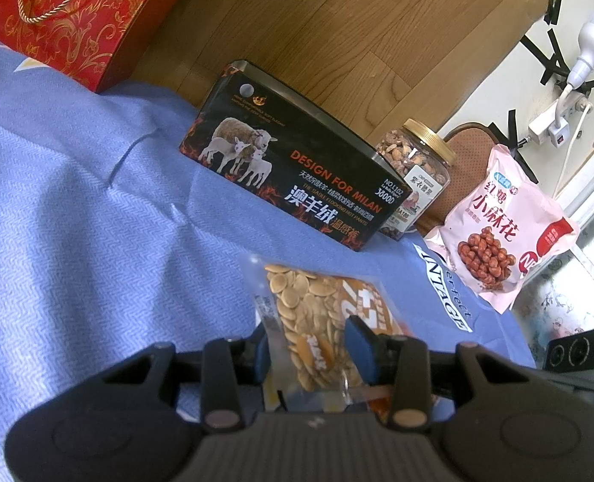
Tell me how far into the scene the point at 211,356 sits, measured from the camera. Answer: roughly 84 mm
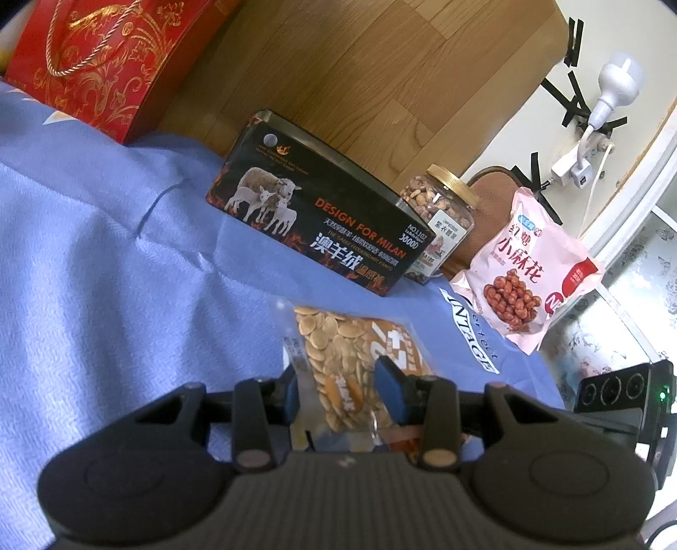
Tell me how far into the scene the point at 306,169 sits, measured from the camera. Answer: roughly 239 mm
